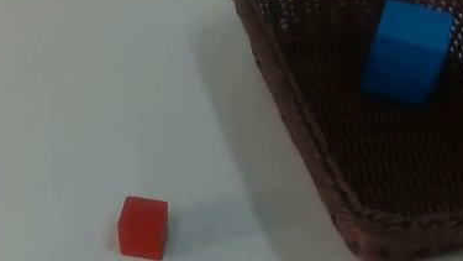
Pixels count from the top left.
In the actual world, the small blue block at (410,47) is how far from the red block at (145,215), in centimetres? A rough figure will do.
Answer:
23 centimetres.
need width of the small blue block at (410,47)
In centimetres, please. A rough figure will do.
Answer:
5 centimetres.
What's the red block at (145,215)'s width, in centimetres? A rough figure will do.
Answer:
3 centimetres.
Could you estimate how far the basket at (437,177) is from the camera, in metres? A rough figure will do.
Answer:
0.52 metres.
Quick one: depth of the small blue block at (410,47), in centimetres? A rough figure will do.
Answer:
53 centimetres.
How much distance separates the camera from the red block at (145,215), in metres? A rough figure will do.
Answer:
0.48 metres.
